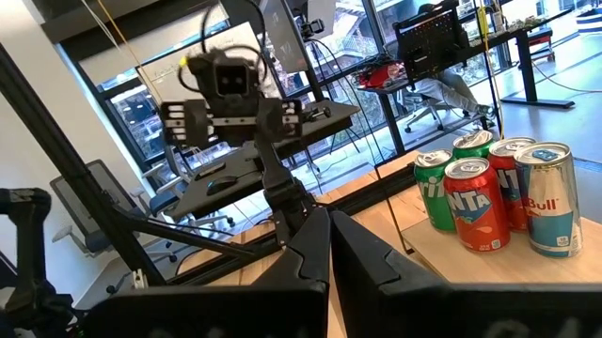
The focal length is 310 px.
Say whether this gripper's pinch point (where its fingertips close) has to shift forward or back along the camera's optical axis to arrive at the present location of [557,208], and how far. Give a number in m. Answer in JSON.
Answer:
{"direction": "forward", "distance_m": 0.230}

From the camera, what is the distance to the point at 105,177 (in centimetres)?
284.1

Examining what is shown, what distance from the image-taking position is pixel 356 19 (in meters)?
3.431

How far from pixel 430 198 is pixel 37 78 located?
12.741 ft

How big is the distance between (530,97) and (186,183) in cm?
339.8

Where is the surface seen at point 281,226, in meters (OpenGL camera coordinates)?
(-0.062, -0.142, -0.751)

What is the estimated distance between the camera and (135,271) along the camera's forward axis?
0.679 m

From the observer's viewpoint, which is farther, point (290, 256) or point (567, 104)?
point (567, 104)

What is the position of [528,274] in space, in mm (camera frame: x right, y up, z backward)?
(267, -128, -364)

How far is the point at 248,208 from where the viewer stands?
3234mm

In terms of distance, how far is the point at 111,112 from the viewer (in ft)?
11.085

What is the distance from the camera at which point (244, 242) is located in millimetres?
819

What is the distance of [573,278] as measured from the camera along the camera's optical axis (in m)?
0.339

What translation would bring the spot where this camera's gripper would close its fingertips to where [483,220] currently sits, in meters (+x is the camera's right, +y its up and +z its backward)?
(0.217, -0.048, -0.282)

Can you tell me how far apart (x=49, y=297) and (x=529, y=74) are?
11.959 ft

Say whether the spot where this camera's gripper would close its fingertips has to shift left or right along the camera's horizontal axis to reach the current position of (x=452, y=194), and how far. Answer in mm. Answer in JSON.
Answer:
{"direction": "right", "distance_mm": 181}

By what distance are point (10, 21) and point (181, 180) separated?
7.268ft

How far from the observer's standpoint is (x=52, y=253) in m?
2.796

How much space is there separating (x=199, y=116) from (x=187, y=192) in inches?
39.22

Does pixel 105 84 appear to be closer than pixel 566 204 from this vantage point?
No

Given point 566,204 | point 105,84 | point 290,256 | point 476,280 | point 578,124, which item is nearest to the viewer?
point 290,256

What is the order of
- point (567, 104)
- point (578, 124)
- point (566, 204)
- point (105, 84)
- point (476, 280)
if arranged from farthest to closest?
point (105, 84) > point (567, 104) > point (578, 124) > point (476, 280) > point (566, 204)

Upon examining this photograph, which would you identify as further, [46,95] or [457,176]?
[46,95]

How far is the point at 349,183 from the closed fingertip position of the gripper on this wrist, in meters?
0.794

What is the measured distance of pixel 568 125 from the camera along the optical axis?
231.0cm

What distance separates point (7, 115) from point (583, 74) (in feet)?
17.679

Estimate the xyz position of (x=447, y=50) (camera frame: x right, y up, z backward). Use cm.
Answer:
(102.4, 86.8, -220.7)
